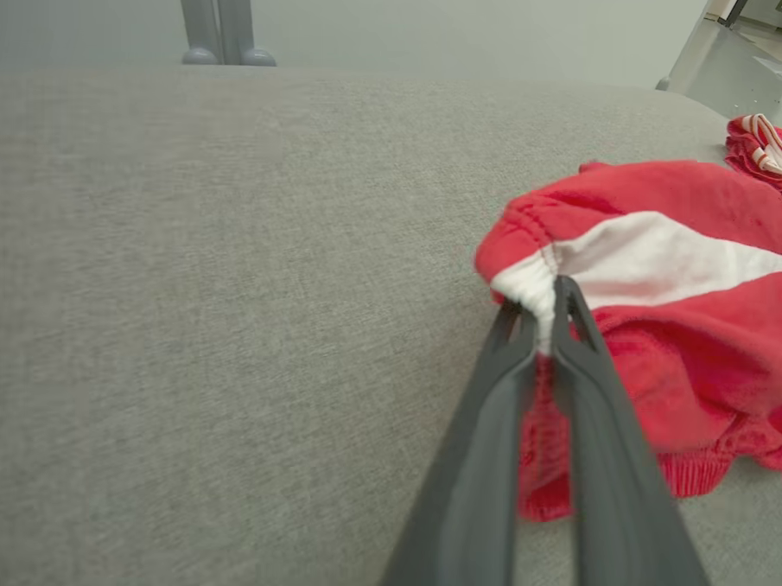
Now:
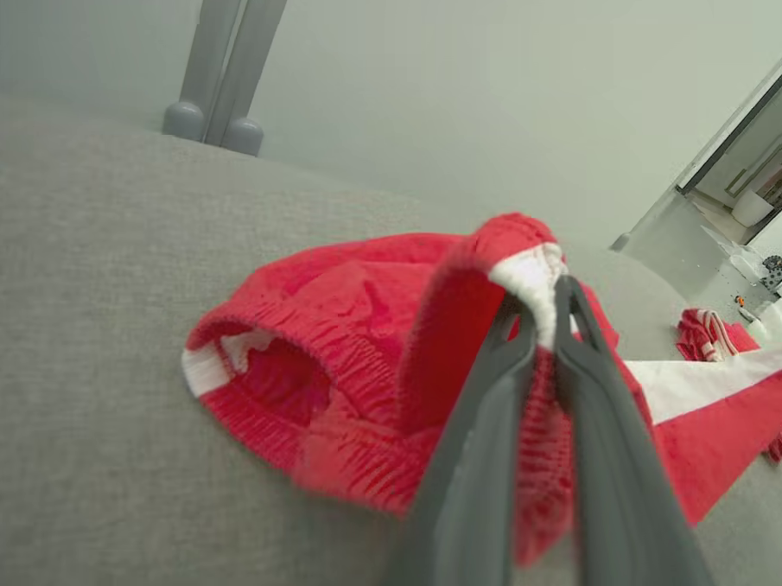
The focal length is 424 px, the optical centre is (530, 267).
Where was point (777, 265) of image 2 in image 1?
out of view
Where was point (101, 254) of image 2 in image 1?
[168, 156]
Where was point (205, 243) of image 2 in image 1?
[248, 134]
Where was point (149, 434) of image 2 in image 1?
[253, 272]
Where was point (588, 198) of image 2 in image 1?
[614, 46]
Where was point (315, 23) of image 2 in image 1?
out of view
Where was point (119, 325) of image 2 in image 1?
[202, 203]
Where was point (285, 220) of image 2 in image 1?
[311, 106]
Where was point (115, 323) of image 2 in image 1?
[198, 202]
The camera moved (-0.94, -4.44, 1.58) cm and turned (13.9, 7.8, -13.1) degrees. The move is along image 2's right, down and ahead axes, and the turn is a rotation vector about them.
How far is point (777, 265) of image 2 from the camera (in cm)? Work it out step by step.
Same point in image 1: out of view, so can't triangulate
Estimated depth: about 340.9 cm
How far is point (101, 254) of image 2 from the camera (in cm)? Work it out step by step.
Same point in image 1: (168, 156)
Lens distortion: too large to triangulate
Estimated depth: about 17.5 cm
